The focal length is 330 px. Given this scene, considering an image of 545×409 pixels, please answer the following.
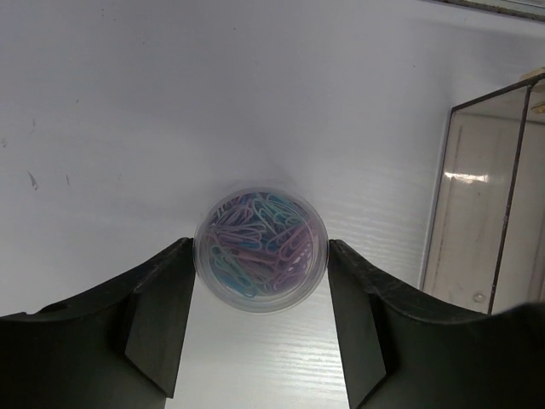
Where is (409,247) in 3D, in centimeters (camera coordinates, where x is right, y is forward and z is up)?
(8.3, 20.5, -2.4)

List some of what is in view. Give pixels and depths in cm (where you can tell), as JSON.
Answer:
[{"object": "clear beige-tinted four-compartment tray", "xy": [477, 213]}, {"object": "white table", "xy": [128, 102], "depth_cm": 19.2}]

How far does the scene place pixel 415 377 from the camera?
6.1 centimetres

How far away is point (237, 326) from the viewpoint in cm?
20.6

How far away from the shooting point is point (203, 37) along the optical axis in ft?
0.624

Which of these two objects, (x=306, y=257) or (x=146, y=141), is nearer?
(x=306, y=257)

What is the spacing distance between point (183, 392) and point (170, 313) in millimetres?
126

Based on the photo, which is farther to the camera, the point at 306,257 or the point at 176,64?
the point at 176,64

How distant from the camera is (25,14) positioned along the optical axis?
0.612 feet

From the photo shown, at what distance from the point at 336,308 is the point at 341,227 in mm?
78

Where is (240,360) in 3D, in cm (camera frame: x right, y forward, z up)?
(-2.2, 20.8, -9.4)

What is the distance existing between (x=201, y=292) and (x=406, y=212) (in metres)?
0.134

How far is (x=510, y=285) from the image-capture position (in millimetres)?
208

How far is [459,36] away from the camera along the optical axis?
195 mm

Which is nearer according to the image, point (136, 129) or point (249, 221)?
point (249, 221)

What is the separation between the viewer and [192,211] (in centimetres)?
19.9

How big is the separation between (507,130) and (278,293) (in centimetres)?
17.0

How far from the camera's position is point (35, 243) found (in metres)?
0.197
